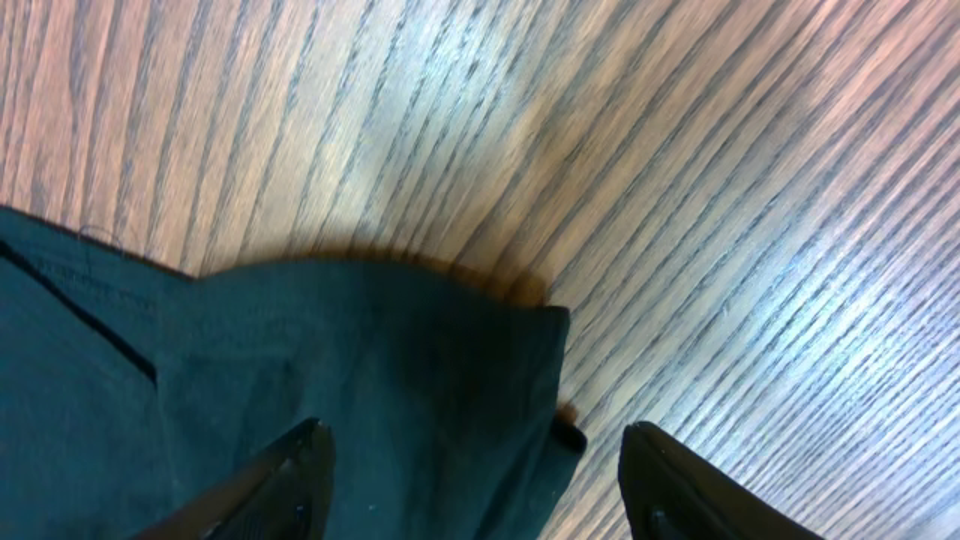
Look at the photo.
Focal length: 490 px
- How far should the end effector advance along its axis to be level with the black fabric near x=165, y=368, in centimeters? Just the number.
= 5.9
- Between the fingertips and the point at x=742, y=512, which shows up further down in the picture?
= the point at x=742, y=512
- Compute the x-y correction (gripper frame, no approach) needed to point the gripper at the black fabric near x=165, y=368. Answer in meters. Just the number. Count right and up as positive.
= (-0.103, -0.026)
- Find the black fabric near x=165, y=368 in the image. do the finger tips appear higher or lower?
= lower
